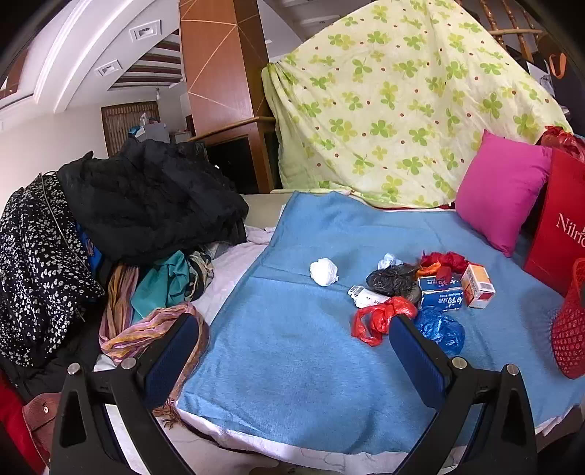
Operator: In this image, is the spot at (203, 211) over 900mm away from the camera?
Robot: No
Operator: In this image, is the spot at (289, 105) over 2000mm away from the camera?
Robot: No
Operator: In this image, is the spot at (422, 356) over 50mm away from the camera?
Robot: Yes
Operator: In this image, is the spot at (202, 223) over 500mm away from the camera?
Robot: Yes
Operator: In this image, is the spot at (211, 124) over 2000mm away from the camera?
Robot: No
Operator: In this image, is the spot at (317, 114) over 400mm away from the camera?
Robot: Yes
